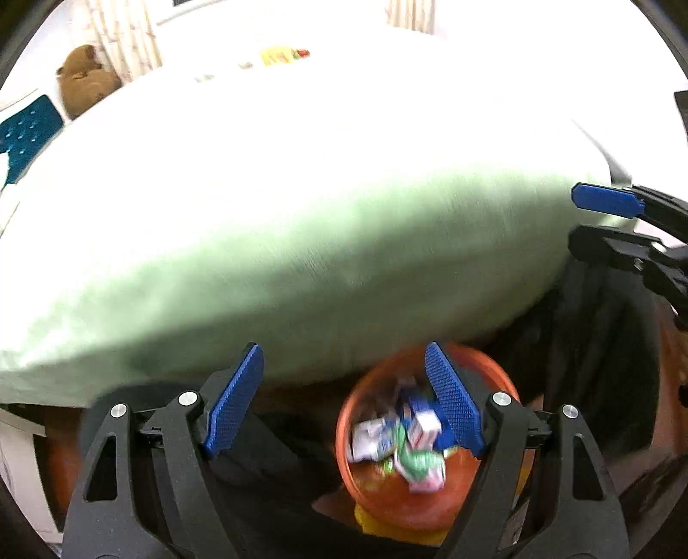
Kindly provide the distance between the surface at (149, 280) and the surface at (194, 228). In inches, please. -> The distance is about 1.4 in.
How far is the surface at (339, 192) to the surface at (338, 137) (inches)? -> 1.6 in
What is the true 3D distance from the surface at (555, 157) to the surface at (382, 252) (inches)? -> ~6.0 in
What is the depth value of the surface at (382, 252) (inches)? -> 5.1 in or so.
How far does the surface at (555, 157) lie from the point of view of this shot (inches)? -> 5.2 in or so.
Depth reading at the surface at (339, 192) (inches)? -> 4.6 in, roughly.
Depth comparison between the surface at (316, 87) and the surface at (149, 280): which is farther? -> The more distant is the surface at (316, 87).
